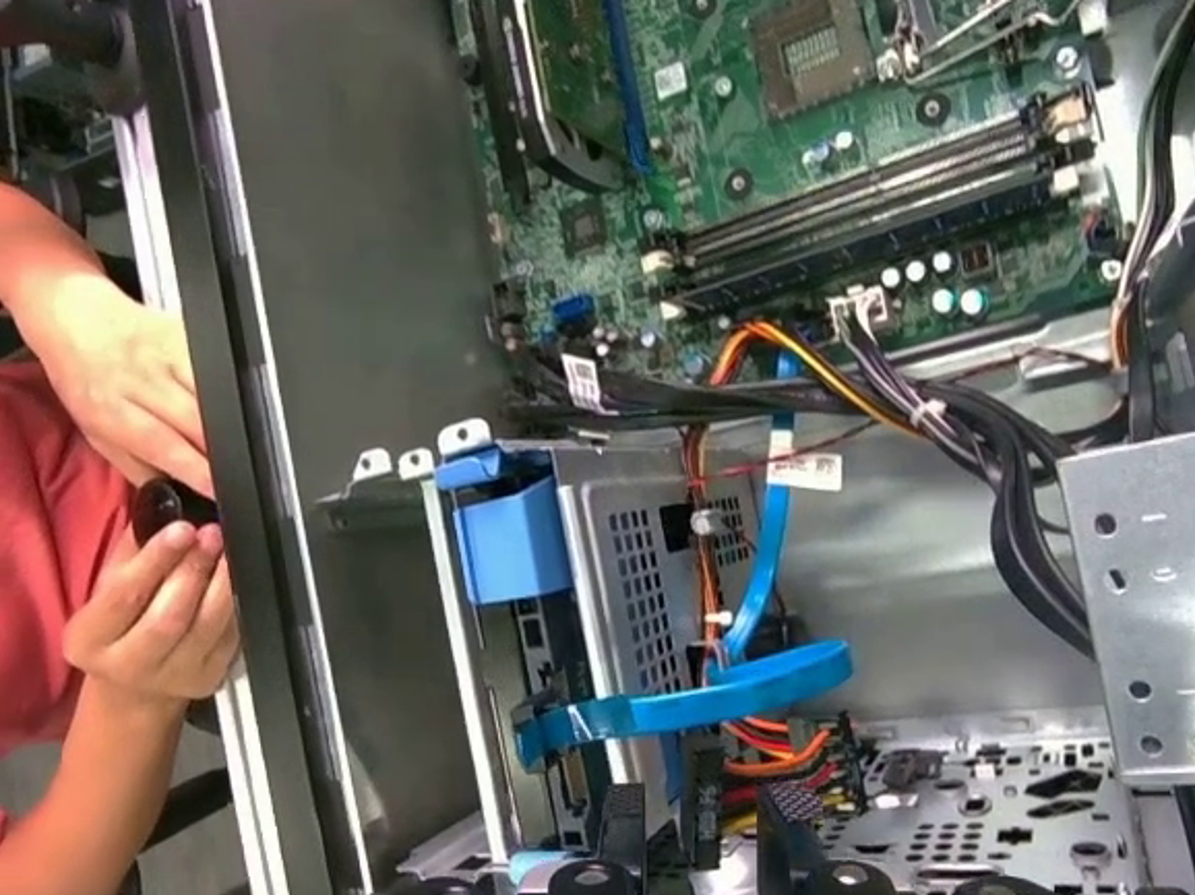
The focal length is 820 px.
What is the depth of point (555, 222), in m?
0.36
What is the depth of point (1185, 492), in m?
0.14
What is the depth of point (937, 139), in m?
0.29
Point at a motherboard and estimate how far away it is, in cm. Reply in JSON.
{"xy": [825, 166], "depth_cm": 30.9}
